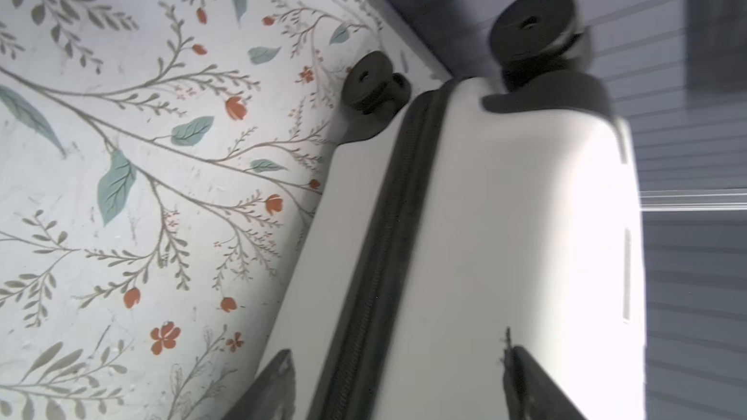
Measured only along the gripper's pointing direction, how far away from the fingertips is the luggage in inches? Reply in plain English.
Still 2.8 inches.
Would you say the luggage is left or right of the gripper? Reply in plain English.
Hmm, right.
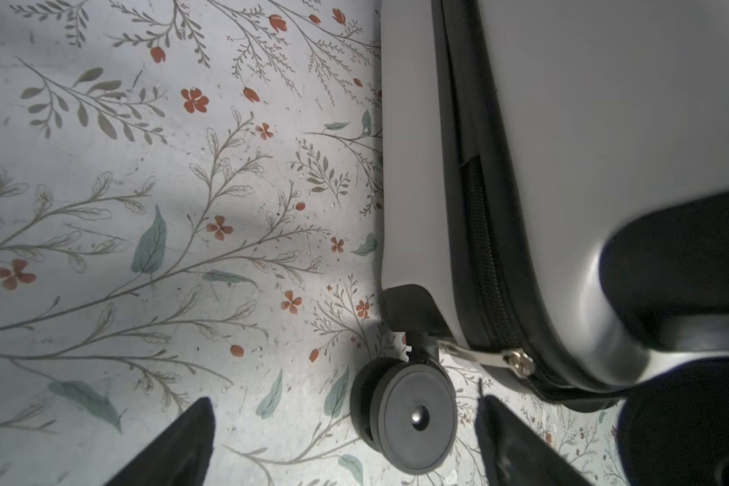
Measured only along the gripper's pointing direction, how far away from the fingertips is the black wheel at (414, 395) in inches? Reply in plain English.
Still 2.2 inches.
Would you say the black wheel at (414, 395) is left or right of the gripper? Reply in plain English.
Hmm, right.
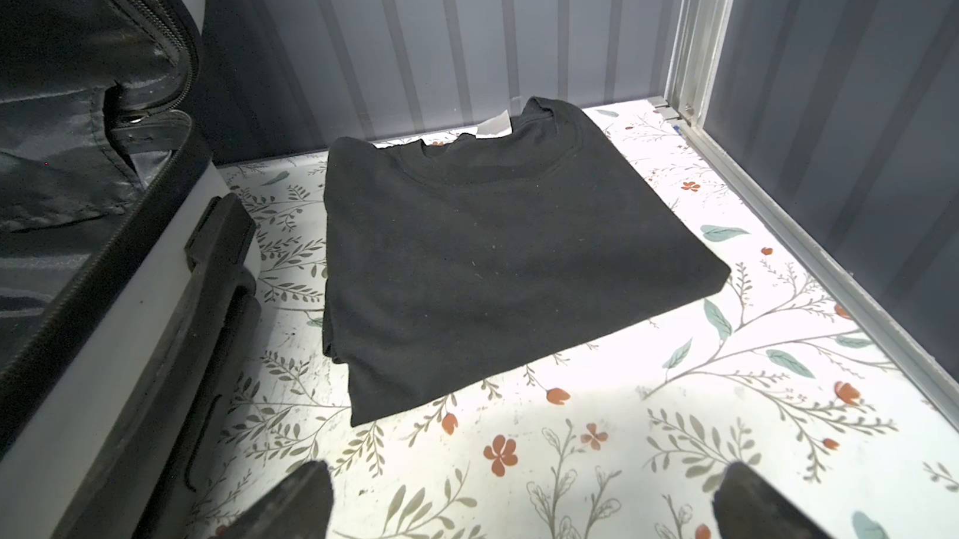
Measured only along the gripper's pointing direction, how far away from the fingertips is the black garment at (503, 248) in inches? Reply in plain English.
Still 7.1 inches.
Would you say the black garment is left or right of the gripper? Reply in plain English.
Hmm, left.
